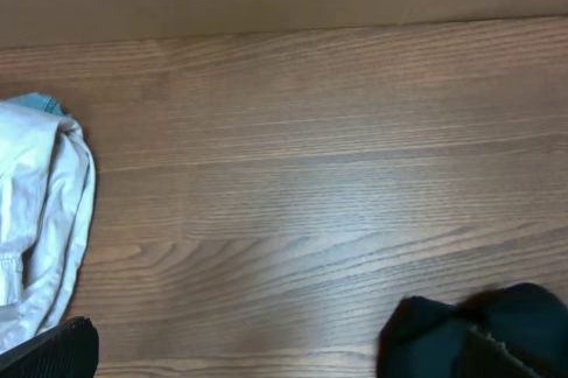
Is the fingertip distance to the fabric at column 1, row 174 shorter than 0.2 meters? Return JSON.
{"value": false}
